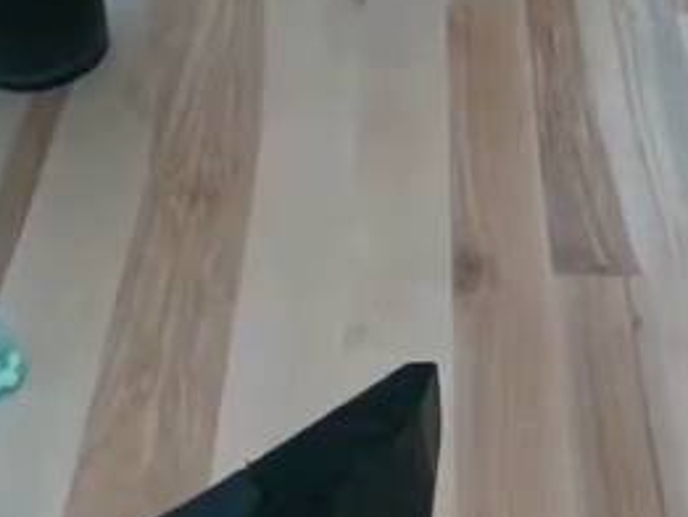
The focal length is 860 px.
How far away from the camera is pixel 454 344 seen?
0.35 metres

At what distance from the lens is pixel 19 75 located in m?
0.43

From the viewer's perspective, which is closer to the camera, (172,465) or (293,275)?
(172,465)

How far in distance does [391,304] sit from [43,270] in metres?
0.14

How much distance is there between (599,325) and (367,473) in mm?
289

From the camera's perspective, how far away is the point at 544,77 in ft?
1.43

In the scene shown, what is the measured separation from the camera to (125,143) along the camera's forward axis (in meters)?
0.42

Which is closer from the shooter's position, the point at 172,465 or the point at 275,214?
the point at 172,465

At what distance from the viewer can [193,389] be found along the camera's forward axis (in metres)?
0.34

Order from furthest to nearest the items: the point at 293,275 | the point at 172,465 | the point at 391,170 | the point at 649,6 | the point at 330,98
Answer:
the point at 649,6, the point at 330,98, the point at 391,170, the point at 293,275, the point at 172,465

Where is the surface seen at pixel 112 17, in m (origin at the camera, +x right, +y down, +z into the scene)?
(-0.113, -0.123, 0.471)

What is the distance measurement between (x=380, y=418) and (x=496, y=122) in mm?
348

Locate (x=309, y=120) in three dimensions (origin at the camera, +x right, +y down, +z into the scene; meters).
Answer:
(-0.014, -0.066, 0.423)

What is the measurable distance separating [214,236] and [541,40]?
0.20 m

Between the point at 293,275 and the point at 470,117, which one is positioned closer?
the point at 293,275

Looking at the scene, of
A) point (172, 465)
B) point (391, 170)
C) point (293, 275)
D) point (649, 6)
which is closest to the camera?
point (172, 465)

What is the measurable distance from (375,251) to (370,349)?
0.160 ft

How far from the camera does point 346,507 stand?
0.07m

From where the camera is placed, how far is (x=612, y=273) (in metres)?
0.36

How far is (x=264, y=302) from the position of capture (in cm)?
36.4

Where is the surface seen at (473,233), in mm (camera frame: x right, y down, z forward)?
(58, -11, 379)

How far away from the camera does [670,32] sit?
452 millimetres
